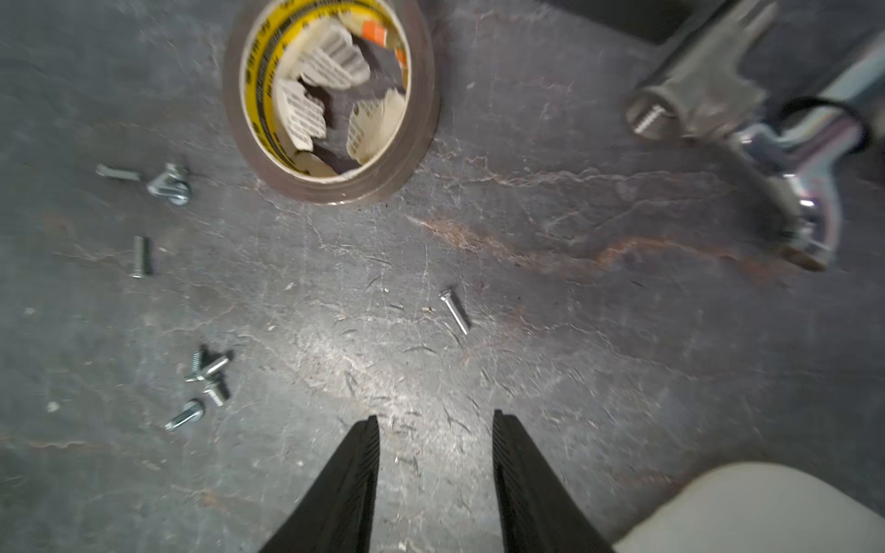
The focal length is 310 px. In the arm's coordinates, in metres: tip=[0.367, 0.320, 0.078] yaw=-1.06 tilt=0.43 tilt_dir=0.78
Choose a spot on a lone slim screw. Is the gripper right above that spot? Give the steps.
Lone slim screw: at (456, 313)
Spot straight below the gripper: (453, 365)
Gap right in the picture ~ 0.002 m
Gap up in the picture ~ 0.025 m
Picture right, in the arm's axes = (cos(yaw), sin(yaw)) = (cos(-1.06), sin(-1.06)) = (0.489, -0.872)
Picture up, in the arm's axes = (-sin(yaw), cos(yaw)) = (0.872, 0.489)
Move = gap right * picture right + gap up * picture up = 0.002 * (0.489, -0.872) + 0.025 * (0.872, 0.489) = (0.023, 0.010) m
Target = tip + move = (0.367, 0.320) + (0.023, 0.010) = (0.390, 0.330) m
Distance to move = sqrt(0.023**2 + 0.010**2) = 0.025 m
Lined up (within 0.02 m)? 0.025 >= 0.02, so no
